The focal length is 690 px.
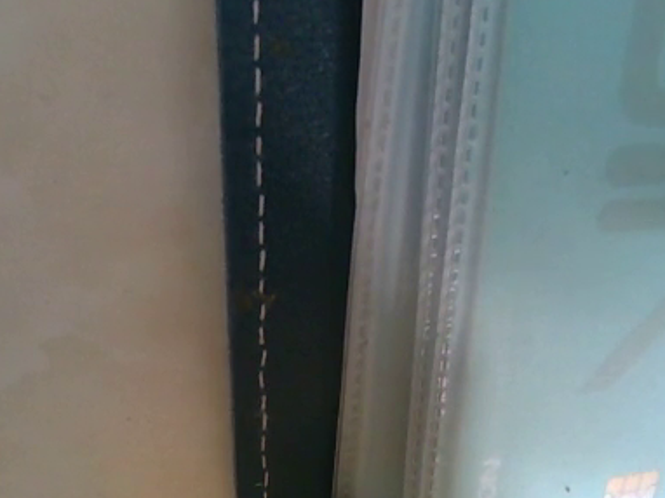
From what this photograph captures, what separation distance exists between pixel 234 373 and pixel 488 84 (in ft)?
0.136

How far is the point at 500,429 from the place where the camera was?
79 mm

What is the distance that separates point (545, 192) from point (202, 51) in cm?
3.7

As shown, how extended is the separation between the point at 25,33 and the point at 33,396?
3.8 cm

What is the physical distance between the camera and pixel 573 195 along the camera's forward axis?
0.234 ft

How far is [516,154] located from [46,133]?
0.046 m

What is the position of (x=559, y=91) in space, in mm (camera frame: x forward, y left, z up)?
(67, -22, 15)

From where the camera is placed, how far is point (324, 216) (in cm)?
7.2

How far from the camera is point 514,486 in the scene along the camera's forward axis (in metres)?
0.083

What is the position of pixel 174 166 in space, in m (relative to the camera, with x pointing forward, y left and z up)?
(0.072, 0.016, 0.008)

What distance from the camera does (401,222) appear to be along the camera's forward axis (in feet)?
0.232

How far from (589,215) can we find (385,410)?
0.031 m

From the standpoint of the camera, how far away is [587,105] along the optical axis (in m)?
0.068

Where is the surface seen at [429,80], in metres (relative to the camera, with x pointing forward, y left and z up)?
(0.067, -0.009, 0.016)

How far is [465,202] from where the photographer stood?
69mm

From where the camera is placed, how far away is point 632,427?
85 mm

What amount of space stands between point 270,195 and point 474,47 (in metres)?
0.024

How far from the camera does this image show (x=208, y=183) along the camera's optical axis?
0.073 metres
